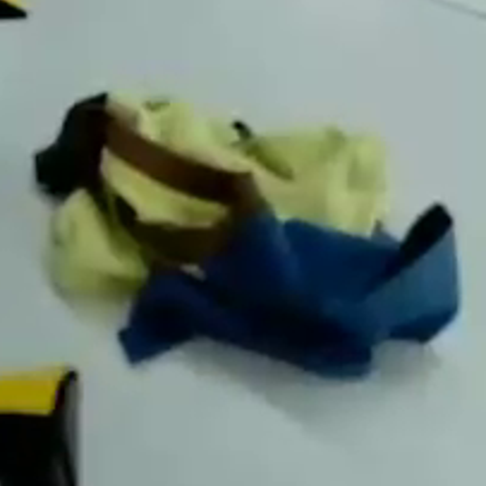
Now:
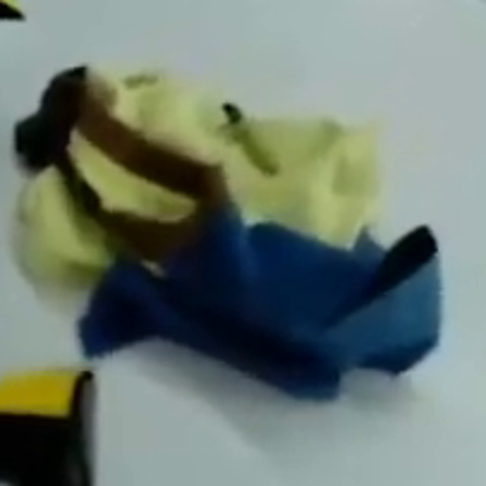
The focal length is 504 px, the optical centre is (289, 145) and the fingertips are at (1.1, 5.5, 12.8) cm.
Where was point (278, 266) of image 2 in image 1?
[311, 256]
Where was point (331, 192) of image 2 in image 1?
[346, 189]
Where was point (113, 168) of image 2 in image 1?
[146, 182]
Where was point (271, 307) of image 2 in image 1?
[309, 291]
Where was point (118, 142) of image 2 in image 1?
[148, 158]
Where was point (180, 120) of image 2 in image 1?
[198, 138]
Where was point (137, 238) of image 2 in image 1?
[171, 248]
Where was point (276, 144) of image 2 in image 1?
[287, 154]
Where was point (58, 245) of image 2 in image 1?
[95, 261]
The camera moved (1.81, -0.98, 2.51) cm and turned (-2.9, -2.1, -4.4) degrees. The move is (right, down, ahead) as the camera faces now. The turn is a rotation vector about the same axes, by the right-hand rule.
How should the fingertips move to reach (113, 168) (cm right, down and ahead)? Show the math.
Same point in image 1: (146, 182)
Lens distortion: small
With the camera's turn undone = (146, 182) rotated by (2.9, 2.1, 4.4) degrees = (165, 146)
Parallax in x = 165 - 113 = 52 px
Pixels from centre = 165 - 289 = -124 px
Depth = (focal length * move right - pixels from centre * move ahead) / parallax = (504 * 1.81 - (-124) * 2.51) / 52 = (912.24 - (-311.24)) / 52 = 1223.48 / 52 = 23.5 cm
Right of the camera: about -8.6 cm
Down from the camera: about 1.1 cm
From the fingertips = (right, down, depth) - fingertips = (-8.6, 1.1, 23.5) - (1.1, 5.5, 12.8) = (-9.7, -4.4, 10.7) cm
Between the fingers? no
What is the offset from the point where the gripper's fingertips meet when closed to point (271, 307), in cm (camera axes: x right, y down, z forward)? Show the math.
Same point in image 1: (309, 291)
Lens distortion: small
With the camera's turn undone = (309, 291) rotated by (2.9, 2.1, 4.4) degrees = (317, 266)
Parallax in x = 317 - 271 = 46 px
Pixels from centre = 317 - 289 = 28 px
Depth = (focal length * move right - pixels from centre * move ahead) / parallax = (504 * 1.81 - 28 * 2.51) / 46 = (912.24 - 70.28) / 46 = 841.96 / 46 = 18.3 cm
Right of the camera: about -0.7 cm
Down from the camera: about 6.1 cm
From the fingertips = (right, down, depth) - fingertips = (-0.7, 6.1, 18.3) - (1.1, 5.5, 12.8) = (-1.8, 0.6, 5.5) cm
Between the fingers? no
